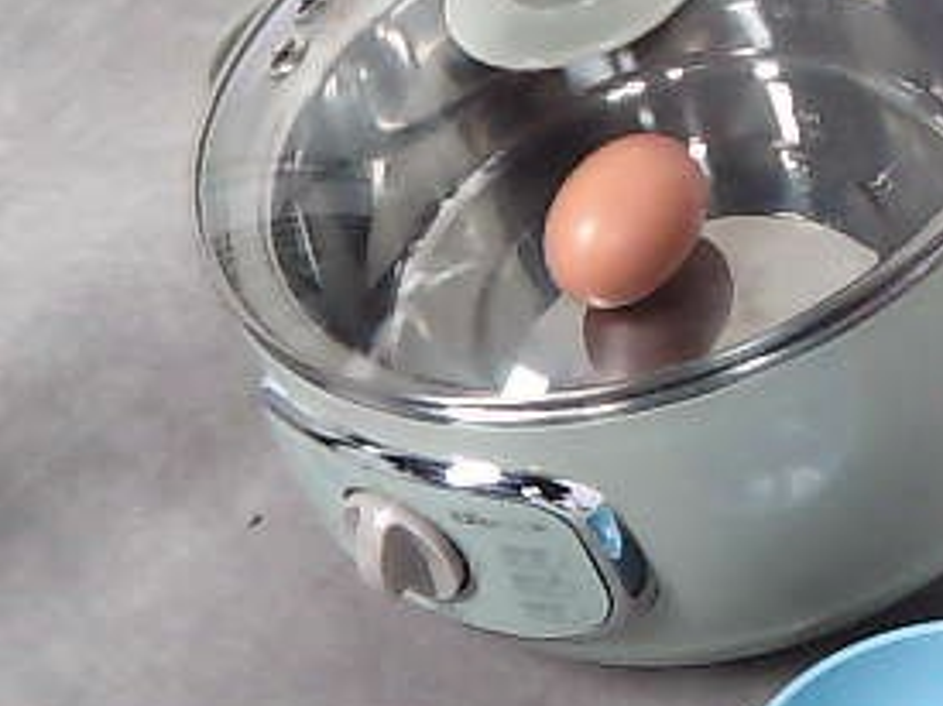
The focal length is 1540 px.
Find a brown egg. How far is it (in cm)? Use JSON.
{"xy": [629, 207], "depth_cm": 44.9}
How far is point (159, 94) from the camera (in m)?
0.729
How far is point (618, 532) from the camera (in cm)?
37.4
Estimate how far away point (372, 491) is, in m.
0.398
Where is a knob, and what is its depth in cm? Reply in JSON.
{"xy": [399, 550], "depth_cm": 40.1}
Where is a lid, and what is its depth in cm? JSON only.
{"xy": [865, 53], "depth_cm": 46.2}
